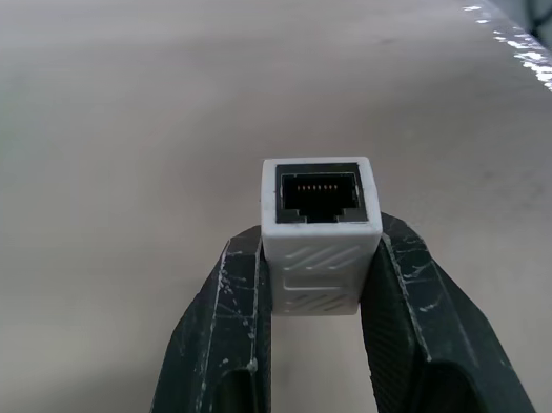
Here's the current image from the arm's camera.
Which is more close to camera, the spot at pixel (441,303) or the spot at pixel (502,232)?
The spot at pixel (441,303) is nearer.
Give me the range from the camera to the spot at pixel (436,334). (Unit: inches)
That's 2.3 inches.
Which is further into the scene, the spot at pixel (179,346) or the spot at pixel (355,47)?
The spot at pixel (355,47), by depth.
